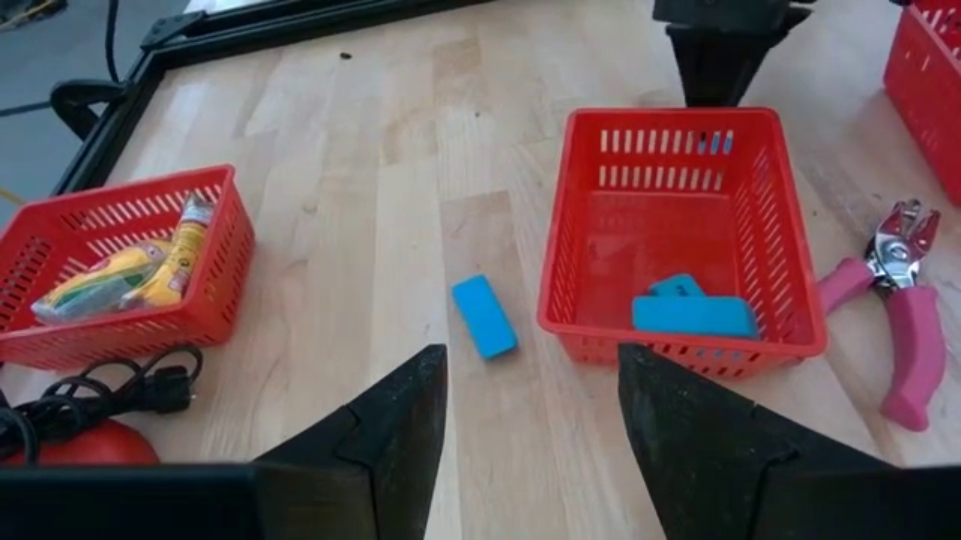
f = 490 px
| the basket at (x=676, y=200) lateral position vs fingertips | right: 11.1 cm |
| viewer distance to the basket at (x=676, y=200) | 30.9 cm |
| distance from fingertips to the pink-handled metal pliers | 26.2 cm |
